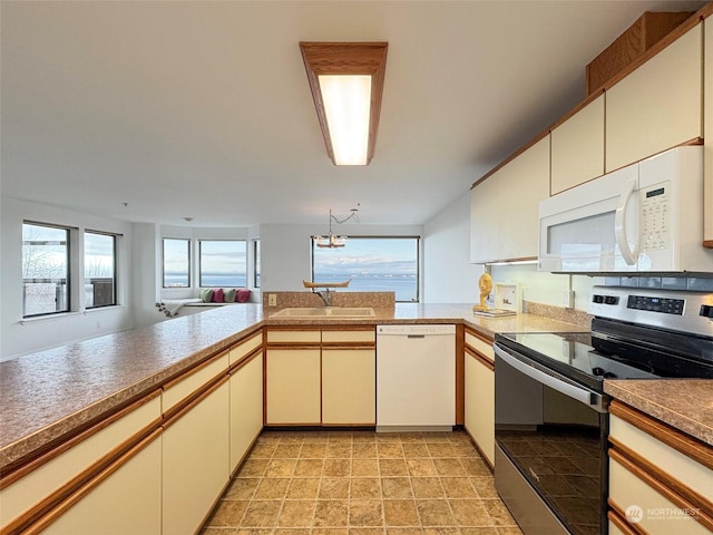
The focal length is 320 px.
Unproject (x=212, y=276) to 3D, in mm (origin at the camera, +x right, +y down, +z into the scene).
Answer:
(-3898, 256, 8711)

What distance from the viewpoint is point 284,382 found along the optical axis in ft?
8.04

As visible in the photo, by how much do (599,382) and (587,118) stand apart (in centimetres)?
117

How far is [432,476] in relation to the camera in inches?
77.7

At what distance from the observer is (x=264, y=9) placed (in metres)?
1.25

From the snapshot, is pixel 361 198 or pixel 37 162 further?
pixel 361 198

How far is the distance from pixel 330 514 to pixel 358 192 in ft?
11.7

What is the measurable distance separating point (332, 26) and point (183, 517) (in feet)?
6.91

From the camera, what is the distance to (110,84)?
1782mm

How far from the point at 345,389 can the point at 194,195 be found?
144 inches

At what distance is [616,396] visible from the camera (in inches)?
37.9

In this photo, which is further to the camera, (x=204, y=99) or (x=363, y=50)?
(x=204, y=99)

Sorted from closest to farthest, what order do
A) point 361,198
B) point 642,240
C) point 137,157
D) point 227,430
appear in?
point 642,240 → point 227,430 → point 137,157 → point 361,198

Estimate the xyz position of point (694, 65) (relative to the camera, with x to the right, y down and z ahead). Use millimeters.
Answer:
(1056, -632, 1007)

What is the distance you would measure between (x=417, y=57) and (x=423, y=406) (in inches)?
88.6

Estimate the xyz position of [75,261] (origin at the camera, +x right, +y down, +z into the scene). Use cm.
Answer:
(-525, -11, 602)

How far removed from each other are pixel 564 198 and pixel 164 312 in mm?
8180

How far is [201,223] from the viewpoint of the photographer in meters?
7.58

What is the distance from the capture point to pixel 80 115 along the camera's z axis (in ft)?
7.03

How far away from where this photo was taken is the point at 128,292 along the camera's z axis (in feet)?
24.3

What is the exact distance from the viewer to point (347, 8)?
126 cm

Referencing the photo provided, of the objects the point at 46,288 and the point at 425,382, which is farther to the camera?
the point at 46,288

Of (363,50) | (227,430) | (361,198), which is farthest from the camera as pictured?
(361,198)
